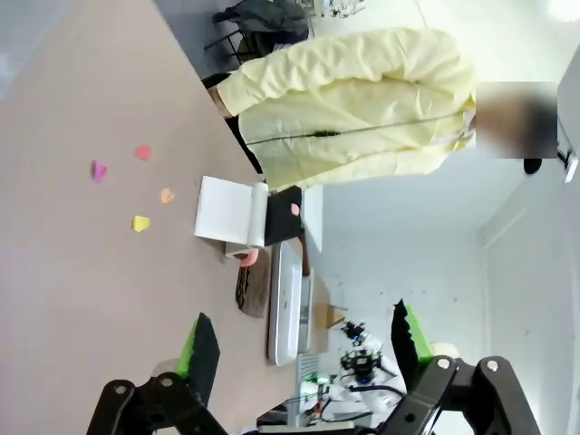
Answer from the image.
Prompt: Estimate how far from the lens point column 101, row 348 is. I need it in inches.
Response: 11.0 in.

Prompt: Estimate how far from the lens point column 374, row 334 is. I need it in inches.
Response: 157.6 in.

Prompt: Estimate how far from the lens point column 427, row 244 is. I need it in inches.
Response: 162.9 in.

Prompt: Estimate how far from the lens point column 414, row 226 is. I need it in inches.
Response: 161.6 in.

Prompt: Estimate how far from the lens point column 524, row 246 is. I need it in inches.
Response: 102.7 in.

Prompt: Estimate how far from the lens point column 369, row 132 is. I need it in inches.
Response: 30.3 in.

